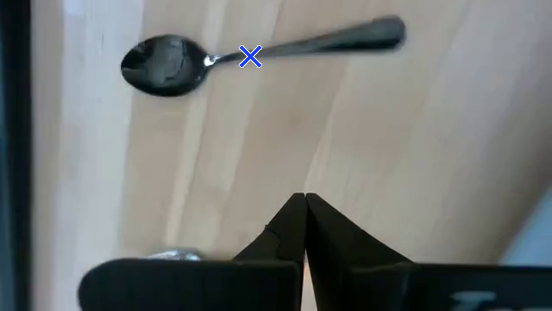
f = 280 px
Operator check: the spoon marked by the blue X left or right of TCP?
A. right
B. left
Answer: B.
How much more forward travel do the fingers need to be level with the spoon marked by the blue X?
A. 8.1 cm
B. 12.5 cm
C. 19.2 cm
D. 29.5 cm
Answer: A.
